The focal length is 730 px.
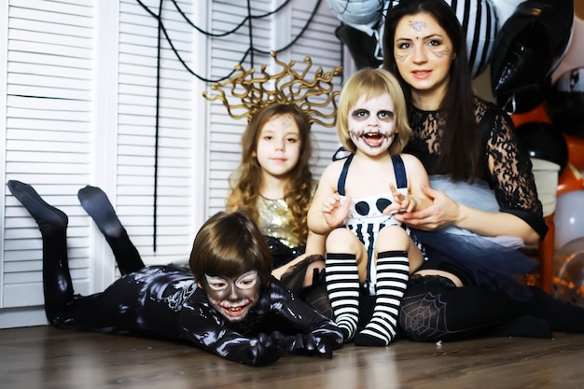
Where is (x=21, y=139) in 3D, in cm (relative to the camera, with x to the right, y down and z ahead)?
(-90, -18, 244)

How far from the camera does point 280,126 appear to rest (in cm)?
259

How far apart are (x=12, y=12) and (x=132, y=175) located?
2.24ft

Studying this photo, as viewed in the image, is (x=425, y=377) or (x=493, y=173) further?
(x=493, y=173)

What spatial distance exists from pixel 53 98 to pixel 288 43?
1038 mm

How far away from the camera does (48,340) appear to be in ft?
6.99

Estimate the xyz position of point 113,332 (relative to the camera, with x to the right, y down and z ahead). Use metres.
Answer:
(-0.55, 0.43, 2.25)

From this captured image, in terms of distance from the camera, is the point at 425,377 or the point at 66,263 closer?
the point at 425,377

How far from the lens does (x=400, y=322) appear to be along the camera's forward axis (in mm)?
2031

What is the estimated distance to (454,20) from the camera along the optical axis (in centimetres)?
234

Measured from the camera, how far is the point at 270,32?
3039mm

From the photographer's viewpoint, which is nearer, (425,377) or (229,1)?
(425,377)

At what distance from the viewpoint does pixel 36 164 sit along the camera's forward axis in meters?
2.47

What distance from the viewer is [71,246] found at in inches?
100

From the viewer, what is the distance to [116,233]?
252cm

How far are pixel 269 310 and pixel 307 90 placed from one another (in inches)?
56.2

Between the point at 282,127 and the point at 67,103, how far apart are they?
2.47ft

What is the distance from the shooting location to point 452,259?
218 cm

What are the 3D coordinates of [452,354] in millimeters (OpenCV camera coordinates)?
(413, 411, 1866)

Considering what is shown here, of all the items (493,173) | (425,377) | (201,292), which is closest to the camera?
(425,377)

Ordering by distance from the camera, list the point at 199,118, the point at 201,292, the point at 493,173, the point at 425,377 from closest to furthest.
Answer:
the point at 425,377, the point at 201,292, the point at 493,173, the point at 199,118

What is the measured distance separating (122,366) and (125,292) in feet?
1.57

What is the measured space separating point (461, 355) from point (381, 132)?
70 centimetres
